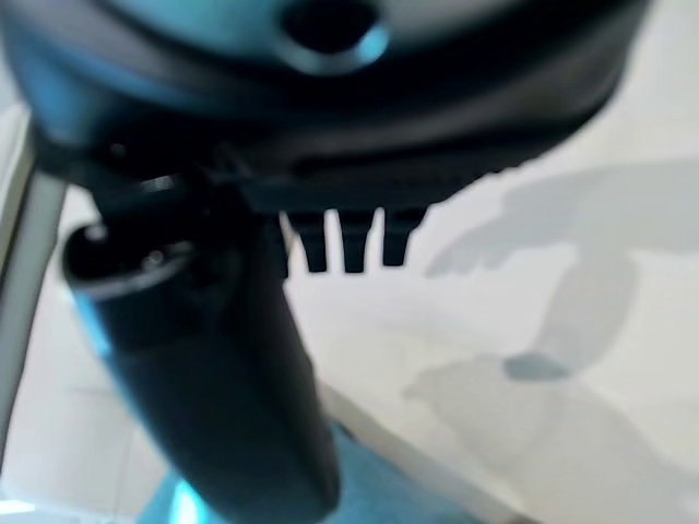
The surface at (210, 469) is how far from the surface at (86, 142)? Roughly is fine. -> roughly 7 cm
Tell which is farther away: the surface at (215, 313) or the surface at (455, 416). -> The surface at (455, 416) sits farther back.
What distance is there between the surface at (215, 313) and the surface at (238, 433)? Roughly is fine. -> Looks like 3 cm.
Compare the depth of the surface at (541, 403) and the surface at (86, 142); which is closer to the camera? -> Looks like the surface at (86, 142).
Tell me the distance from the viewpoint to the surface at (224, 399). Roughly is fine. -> 7 cm from the camera.
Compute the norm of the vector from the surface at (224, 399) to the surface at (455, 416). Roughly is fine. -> They're about 25 cm apart.
